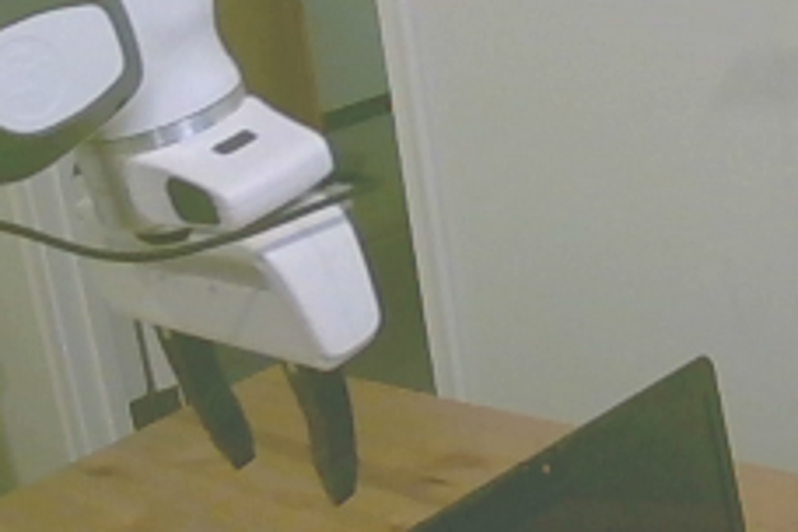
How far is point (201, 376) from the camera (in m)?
0.748
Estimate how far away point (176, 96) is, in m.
0.629
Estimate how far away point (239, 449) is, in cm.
77.1
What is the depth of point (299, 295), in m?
0.623
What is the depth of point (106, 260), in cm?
74.4
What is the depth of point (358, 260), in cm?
64.0
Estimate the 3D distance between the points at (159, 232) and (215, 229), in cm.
4.7
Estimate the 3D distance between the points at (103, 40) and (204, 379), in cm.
23.9
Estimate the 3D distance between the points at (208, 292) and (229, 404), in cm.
10.2
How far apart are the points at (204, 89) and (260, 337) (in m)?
0.125
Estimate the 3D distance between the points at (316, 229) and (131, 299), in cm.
17.0
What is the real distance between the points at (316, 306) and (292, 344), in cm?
4.1
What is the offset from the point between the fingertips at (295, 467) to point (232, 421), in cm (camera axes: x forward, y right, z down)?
1.6, -3.7, -2.2
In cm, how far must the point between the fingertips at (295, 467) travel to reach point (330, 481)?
5.0
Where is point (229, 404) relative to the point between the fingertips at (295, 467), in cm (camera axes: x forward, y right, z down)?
1.4, -3.9, -3.2
